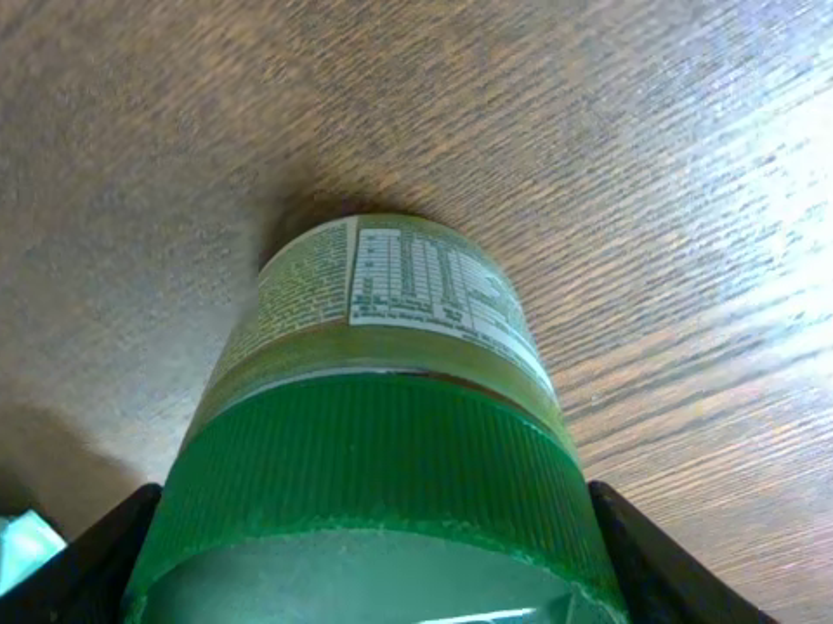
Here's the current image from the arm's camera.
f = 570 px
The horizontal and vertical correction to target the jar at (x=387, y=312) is 4 mm right and 34 mm up.
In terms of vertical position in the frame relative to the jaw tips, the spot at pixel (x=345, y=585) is further down.
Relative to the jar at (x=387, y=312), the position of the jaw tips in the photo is lower.
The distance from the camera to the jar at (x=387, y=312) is 88 mm.
